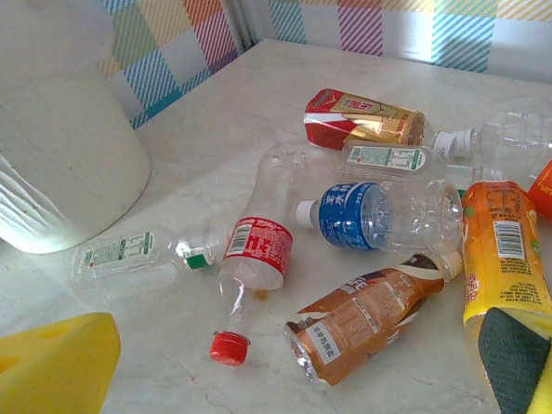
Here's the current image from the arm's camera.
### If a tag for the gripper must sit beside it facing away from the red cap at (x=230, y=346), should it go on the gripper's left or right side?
right

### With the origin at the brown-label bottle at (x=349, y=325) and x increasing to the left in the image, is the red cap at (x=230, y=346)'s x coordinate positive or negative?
positive

